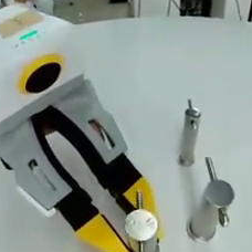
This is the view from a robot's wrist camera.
1. Between point (2,13) and point (52,165), what's closest to the camera?
point (2,13)
2. How far off is point (240,129) from whoever took this picture?
25.5 cm
3. Which is the more faraway one, point (236,155) or point (7,125)?
point (236,155)
4. Give me the depth of point (2,30).
9.9 cm
5. Point (178,31) closer than 71 cm to the lens? Yes or no?
yes
